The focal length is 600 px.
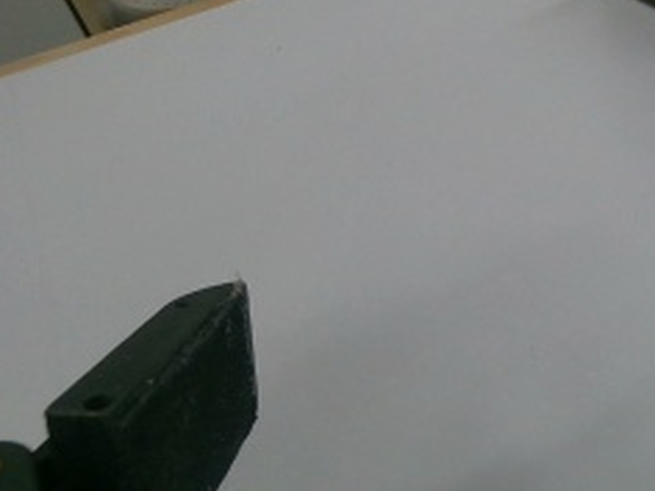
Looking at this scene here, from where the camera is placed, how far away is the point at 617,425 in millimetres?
196

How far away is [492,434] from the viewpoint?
20.7cm

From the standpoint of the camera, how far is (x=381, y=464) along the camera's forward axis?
211 millimetres

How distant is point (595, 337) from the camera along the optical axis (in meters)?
0.232

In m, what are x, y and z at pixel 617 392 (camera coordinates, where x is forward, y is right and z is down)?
(0.208, 0.108, 0.055)

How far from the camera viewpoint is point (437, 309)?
25.6 cm

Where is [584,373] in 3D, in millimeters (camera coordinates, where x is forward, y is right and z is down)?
(217, 98, 49)

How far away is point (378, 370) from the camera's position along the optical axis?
0.240m

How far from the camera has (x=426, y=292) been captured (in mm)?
264

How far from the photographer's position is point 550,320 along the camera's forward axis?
0.242m

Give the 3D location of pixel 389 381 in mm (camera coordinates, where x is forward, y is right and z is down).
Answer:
(236, 25, 54)

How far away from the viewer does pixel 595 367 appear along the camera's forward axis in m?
0.219
